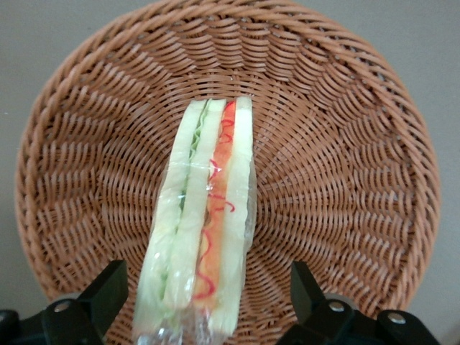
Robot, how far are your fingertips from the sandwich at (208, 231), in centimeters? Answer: Distance is 3.1 cm.
